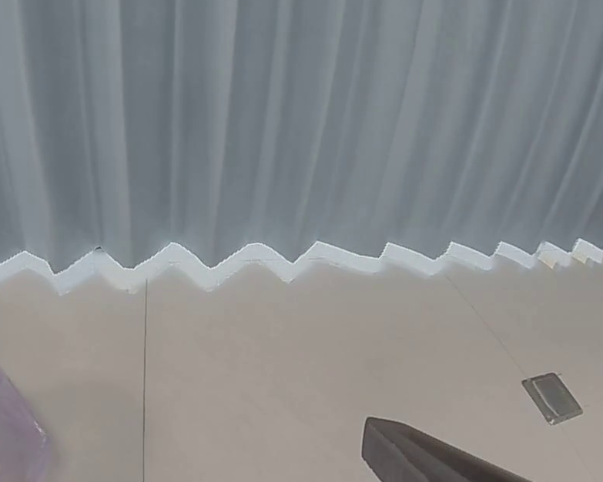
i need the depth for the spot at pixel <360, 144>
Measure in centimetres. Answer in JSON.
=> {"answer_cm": 87.2}
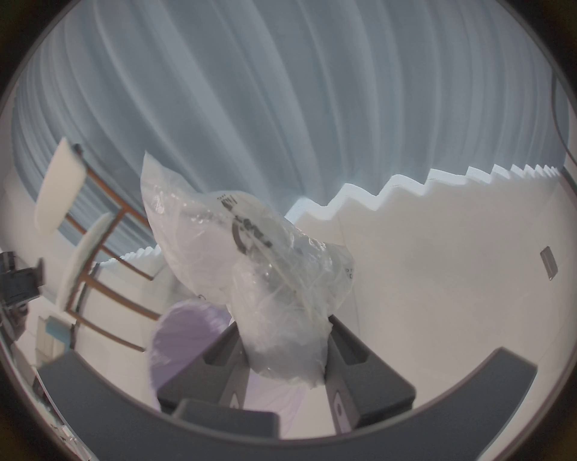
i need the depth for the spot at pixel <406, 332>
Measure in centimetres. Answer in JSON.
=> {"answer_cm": 25.1}
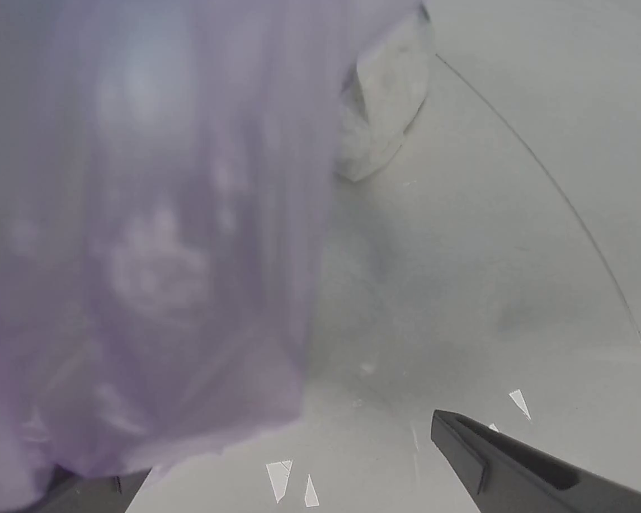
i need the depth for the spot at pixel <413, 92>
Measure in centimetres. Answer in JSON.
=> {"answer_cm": 17.1}
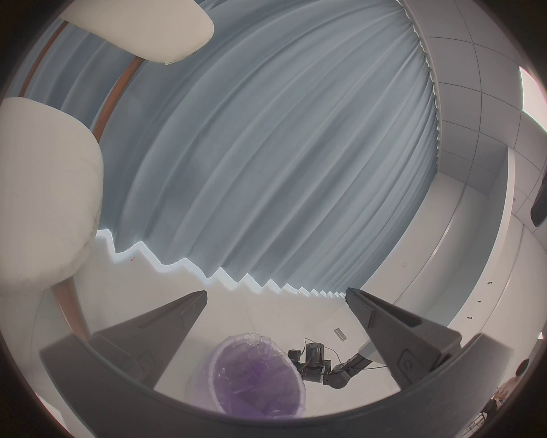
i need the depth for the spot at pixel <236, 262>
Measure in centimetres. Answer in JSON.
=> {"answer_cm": 74.3}
